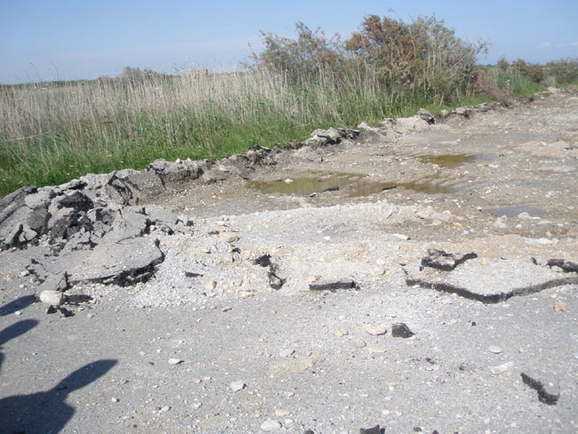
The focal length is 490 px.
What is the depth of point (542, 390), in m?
2.412
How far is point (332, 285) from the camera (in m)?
3.715
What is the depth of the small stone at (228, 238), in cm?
469.1
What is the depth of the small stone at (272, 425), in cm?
233.8
